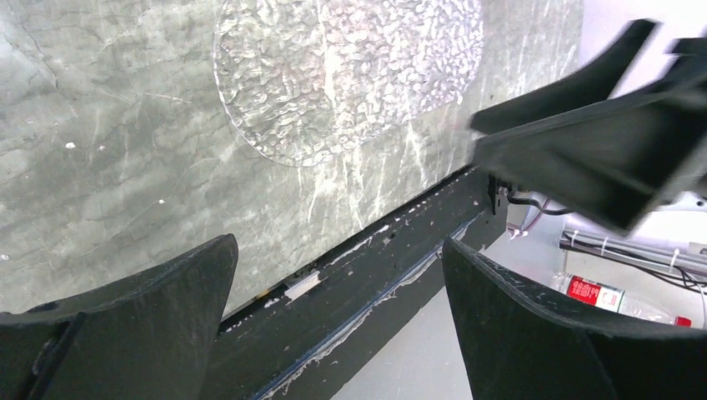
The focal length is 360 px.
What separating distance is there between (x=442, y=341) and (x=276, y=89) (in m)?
0.361

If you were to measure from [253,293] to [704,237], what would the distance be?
796 mm

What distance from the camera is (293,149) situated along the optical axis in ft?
0.756

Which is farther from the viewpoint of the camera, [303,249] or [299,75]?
[303,249]

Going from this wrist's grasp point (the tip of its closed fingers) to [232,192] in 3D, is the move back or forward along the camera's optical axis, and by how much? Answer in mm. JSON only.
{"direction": "forward", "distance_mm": 57}

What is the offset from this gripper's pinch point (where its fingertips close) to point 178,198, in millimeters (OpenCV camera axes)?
(-84, -19, 36)

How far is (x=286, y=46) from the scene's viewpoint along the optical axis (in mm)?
213

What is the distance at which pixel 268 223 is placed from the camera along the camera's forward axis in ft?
0.750

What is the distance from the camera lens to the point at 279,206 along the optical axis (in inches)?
9.15

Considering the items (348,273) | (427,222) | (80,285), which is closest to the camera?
(80,285)

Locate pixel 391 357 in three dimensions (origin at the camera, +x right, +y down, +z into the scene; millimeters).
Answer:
(39, 155, 358)

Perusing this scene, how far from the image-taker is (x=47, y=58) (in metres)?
0.140

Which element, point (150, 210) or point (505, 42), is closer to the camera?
point (150, 210)

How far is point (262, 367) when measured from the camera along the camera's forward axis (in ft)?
0.808

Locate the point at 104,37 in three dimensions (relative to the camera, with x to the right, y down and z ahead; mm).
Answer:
(-105, -70, 151)

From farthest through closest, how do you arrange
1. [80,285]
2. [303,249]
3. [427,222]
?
[427,222] → [303,249] → [80,285]

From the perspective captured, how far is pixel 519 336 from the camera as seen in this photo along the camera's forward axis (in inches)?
3.15

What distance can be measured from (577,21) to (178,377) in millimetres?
730

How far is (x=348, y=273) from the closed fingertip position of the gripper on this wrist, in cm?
14.9

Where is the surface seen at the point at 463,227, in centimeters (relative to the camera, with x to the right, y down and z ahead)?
(12.8, 2.9, 41.6)

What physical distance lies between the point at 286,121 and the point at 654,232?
774 mm

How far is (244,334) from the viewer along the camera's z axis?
230 millimetres

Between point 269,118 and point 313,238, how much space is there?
0.090 metres

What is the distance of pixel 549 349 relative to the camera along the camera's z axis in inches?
2.67

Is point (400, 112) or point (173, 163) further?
point (400, 112)

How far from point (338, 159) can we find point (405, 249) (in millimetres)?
128

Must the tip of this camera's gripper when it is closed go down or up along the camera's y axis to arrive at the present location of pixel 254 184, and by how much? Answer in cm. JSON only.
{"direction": "up", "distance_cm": 2.8}
